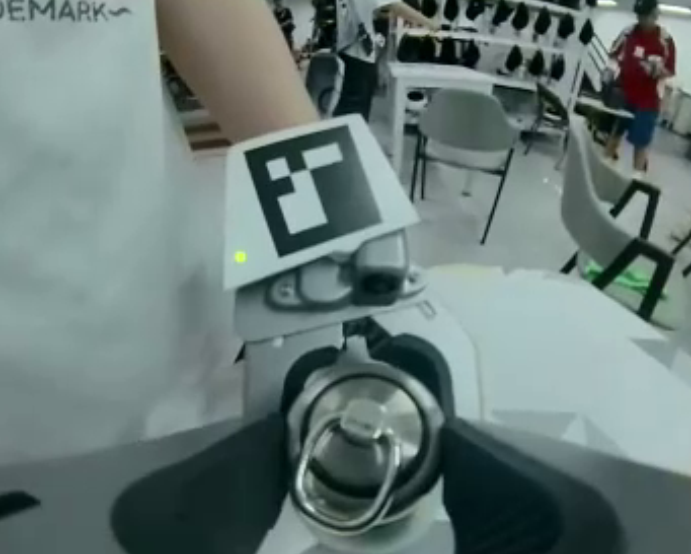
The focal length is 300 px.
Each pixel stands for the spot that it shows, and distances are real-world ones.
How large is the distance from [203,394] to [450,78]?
1832 mm

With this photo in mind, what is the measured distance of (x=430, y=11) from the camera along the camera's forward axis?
6.783 ft

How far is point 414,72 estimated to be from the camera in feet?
5.034

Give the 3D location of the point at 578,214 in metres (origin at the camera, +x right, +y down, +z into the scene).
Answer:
(0.597, -0.160, 0.641)

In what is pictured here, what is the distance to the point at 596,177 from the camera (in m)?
0.813

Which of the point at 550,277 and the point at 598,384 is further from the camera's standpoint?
the point at 550,277

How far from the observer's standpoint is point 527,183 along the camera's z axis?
206.8 cm

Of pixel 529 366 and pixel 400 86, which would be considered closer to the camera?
pixel 529 366

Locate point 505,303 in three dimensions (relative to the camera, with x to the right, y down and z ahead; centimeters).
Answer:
(17.5, 3.0, 30.5)

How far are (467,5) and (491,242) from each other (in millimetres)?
2260

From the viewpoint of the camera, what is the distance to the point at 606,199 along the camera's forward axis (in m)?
0.846

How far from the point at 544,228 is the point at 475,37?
6.319 feet

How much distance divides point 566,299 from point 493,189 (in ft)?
6.511

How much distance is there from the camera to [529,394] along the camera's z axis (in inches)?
8.78

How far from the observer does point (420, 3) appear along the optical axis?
202.0 cm

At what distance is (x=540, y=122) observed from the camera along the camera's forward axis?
2364mm

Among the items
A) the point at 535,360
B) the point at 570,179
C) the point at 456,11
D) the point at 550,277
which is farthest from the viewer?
the point at 456,11
